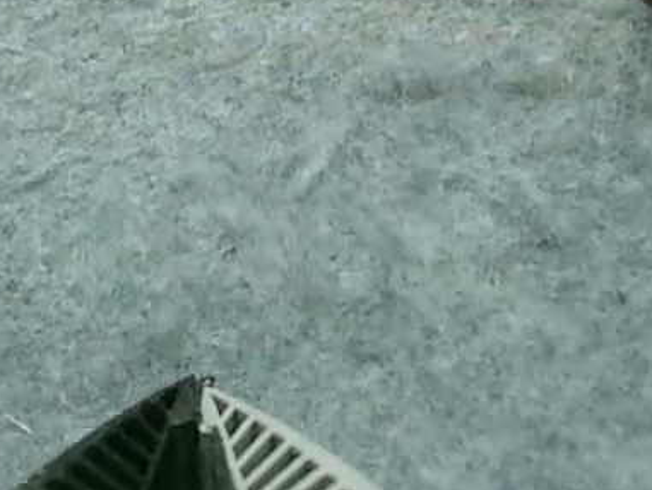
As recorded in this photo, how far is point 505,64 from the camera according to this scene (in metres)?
0.178

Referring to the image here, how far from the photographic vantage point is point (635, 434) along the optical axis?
0.154 metres

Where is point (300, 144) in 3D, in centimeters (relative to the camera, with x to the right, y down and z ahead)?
(-0.6, -2.2, 16.8)

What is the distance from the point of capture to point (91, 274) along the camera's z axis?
156 mm

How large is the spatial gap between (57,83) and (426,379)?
0.103 metres

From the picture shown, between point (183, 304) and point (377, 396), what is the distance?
0.141 ft

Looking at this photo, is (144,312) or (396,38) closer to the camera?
(144,312)

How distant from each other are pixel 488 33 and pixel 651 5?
0.037 meters

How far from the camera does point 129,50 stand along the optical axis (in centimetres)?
17.3

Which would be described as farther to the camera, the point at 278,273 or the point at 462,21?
the point at 462,21

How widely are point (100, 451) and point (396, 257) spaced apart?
7.8cm

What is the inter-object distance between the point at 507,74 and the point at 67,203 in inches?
3.94

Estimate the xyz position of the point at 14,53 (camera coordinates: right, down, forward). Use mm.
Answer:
(-70, -43, 171)

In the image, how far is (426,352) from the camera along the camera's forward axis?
156 millimetres

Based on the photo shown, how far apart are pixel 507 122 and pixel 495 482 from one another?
0.248 ft

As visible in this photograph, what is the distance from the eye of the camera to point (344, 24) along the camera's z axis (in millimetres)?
179

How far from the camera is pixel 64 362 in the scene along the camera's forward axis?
0.150 metres

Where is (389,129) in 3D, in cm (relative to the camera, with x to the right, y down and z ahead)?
(1.4, -2.5, 17.1)

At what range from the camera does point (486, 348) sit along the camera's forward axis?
15.7 centimetres

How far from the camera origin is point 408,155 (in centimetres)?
16.9
